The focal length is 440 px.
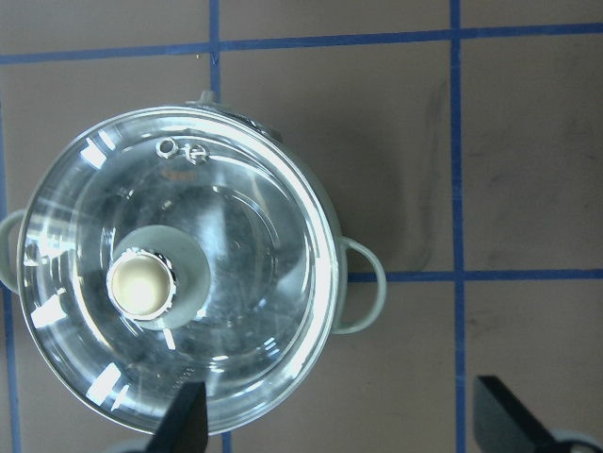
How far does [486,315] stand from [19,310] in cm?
49.6

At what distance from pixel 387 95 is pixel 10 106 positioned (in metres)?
0.400

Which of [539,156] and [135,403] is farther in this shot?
[539,156]

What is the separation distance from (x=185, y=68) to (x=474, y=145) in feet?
0.997

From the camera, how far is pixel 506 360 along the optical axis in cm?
43.7

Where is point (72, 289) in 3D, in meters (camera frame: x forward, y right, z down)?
(0.353, -0.191, 0.053)

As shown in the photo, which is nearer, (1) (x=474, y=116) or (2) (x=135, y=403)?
(2) (x=135, y=403)

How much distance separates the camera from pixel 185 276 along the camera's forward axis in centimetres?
27.6

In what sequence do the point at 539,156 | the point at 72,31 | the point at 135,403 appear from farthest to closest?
the point at 72,31, the point at 539,156, the point at 135,403

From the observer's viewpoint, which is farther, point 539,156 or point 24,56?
point 24,56

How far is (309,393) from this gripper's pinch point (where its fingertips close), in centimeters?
31.6

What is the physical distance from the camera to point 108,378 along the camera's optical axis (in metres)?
0.344

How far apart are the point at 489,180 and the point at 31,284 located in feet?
1.359

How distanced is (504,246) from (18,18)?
56.0cm

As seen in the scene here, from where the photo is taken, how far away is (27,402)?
1.565ft

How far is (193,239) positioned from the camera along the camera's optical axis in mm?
292

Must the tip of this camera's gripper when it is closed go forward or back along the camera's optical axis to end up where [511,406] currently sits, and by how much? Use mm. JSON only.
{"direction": "back", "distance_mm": 37}

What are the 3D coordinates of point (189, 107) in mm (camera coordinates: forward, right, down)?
(314, -85, -84)

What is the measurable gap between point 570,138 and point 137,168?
404mm

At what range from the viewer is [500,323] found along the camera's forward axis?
1.432ft

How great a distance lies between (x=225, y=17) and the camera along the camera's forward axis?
1.458 ft

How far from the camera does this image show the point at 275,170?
0.320 metres

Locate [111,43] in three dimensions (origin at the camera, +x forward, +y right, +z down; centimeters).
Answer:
(45.4, -20.4, -18.8)

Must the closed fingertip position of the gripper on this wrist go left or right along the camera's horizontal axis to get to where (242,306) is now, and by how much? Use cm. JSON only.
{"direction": "left", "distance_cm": 6.7}

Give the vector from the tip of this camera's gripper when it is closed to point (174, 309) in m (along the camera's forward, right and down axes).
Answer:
(0.108, -0.092, -0.008)

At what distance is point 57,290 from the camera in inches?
13.61

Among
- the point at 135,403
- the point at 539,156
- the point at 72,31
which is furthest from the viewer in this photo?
the point at 72,31
